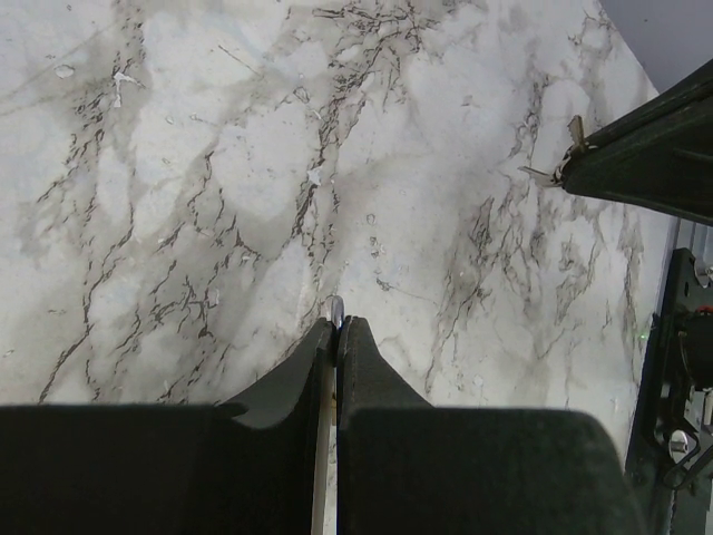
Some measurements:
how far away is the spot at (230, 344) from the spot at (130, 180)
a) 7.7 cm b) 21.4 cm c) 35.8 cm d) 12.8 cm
a
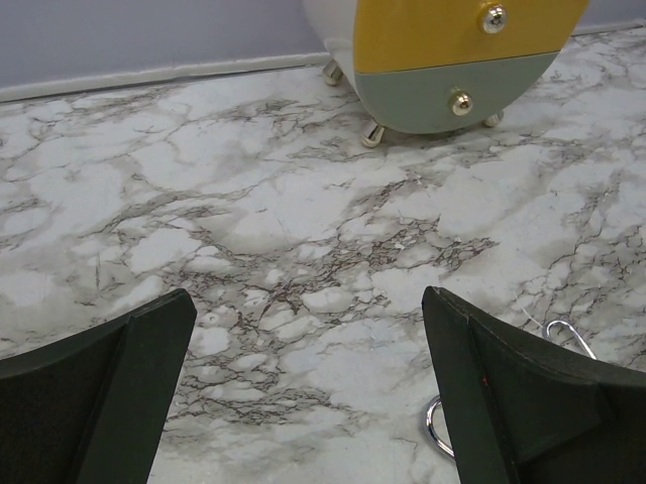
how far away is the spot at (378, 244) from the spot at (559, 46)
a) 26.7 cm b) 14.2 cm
a
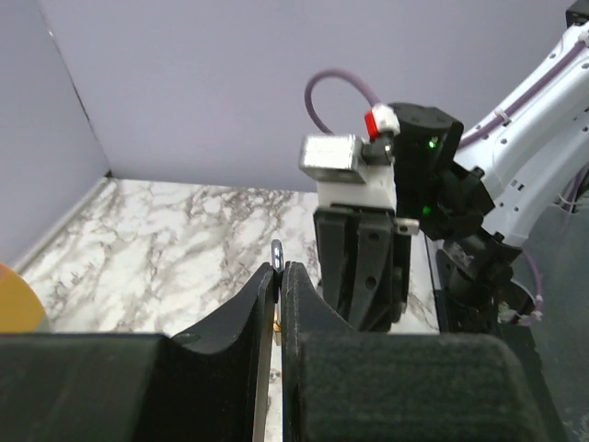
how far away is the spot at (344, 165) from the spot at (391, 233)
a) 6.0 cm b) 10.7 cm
a
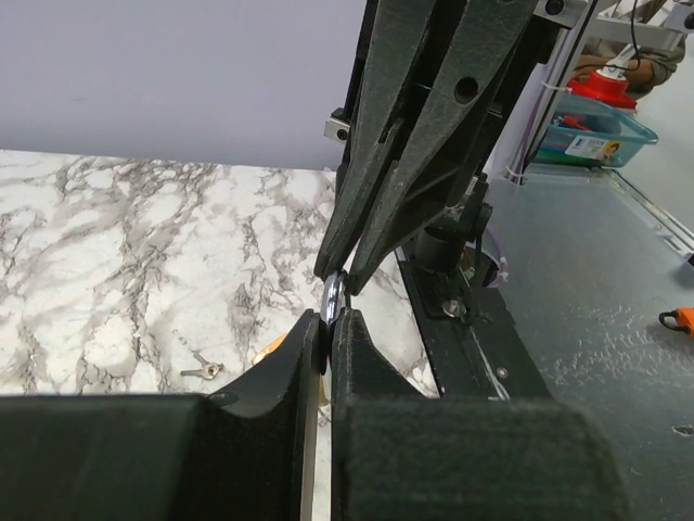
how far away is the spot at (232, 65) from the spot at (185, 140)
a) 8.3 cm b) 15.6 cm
b
